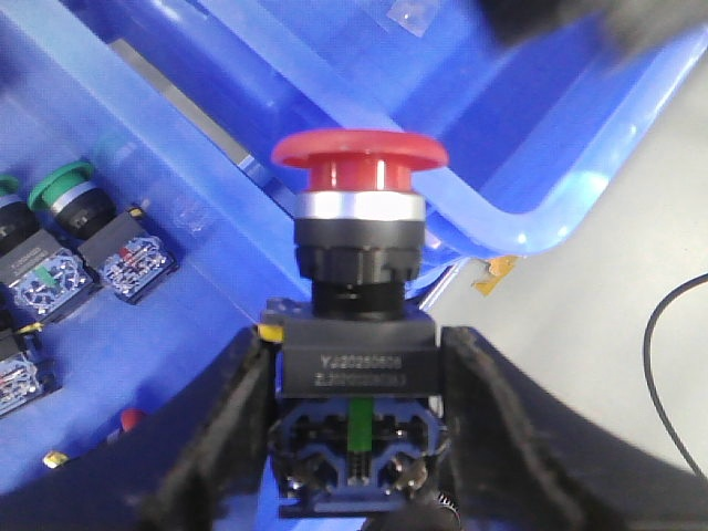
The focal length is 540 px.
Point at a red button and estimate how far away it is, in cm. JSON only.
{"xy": [358, 178], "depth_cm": 10.1}
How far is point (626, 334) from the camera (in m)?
1.175
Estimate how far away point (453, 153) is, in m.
0.380
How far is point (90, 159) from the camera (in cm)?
28.7
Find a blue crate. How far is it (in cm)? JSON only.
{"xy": [531, 222], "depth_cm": 19.4}
